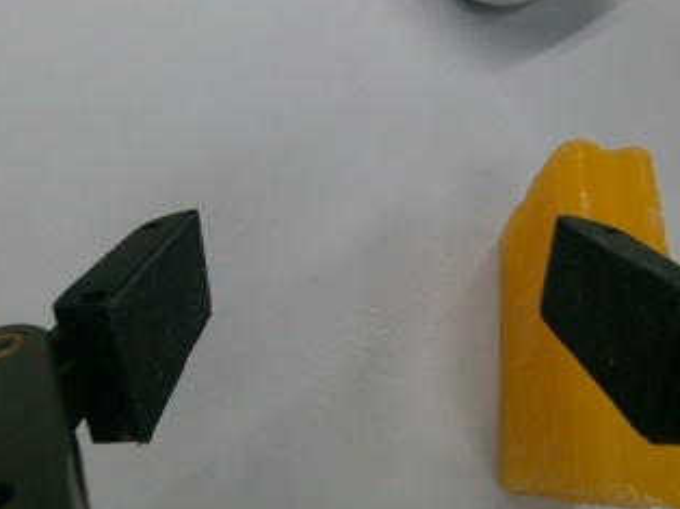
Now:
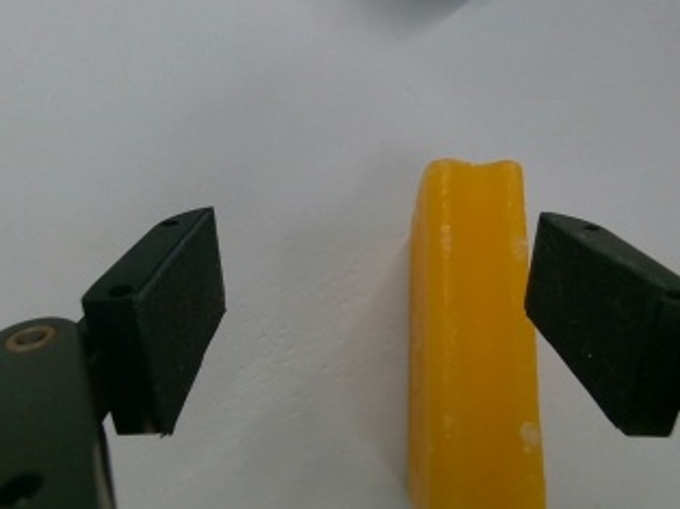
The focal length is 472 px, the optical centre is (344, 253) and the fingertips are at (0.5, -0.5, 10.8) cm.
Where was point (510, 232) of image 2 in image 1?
[645, 205]
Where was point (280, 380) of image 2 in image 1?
[370, 357]
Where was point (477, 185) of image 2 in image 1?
[607, 165]
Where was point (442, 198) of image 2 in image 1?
[579, 171]
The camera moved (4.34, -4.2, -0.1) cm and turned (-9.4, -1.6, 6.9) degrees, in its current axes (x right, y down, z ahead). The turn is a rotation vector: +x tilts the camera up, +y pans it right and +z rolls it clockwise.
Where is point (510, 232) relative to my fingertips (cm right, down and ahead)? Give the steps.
Match in image 1: (645, 205)
Lens distortion: small
Without the rotation = (645, 205) rotated by (9.4, 1.6, -6.9) degrees = (663, 84)
Parallax in x = 663 - 510 = 153 px
Pixels from centre = 663 - 344 = 319 px
Depth = (focal length · move right - pixels from centre · move ahead) / parallax = (472 · 4.34 - 319 · (-0.1)) / 153 = (2048.48 - (-31.9)) / 153 = 2080.38 / 153 = 13.6 cm
Right of the camera = (x - centre x) · depth / focal length = (510 - 344) · 13.6 / 472 = 4.8 cm
Down from the camera = (y - centre y) · depth / focal length = (232 - 253) · 13.6 / 472 = -0.6 cm
Offset = (right, down, depth) - fingertips = (4.8, -0.6, 13.6) - (0.5, -0.5, 10.8) = (4.3, -0.1, 2.8) cm
Would the fingertips close on that exact spot? no
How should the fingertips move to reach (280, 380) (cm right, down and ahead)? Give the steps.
Match in image 1: (370, 357)
Lens distortion: small
Without the rotation = (370, 357) rotated by (9.4, 1.6, -6.9) degrees = (390, 274)
Parallax in x = 390 - 280 = 110 px
Pixels from centre = 390 - 344 = 46 px
Depth = (focal length · move right - pixels from centre · move ahead) / parallax = (472 · 4.34 - 46 · (-0.1)) / 110 = (2048.48 - (-4.6)) / 110 = 2053.08 / 110 = 18.7 cm
Right of the camera = (x - centre x) · depth / focal length = (280 - 344) · 18.7 / 472 = -2.5 cm
Down from the camera = (y - centre y) · depth / focal length = (380 - 253) · 18.7 / 472 = 5.0 cm
Offset = (right, down, depth) - fingertips = (-2.5, 5.0, 18.7) - (0.5, -0.5, 10.8) = (-3.0, 5.5, 7.9) cm
Would the fingertips close on that exact spot? no
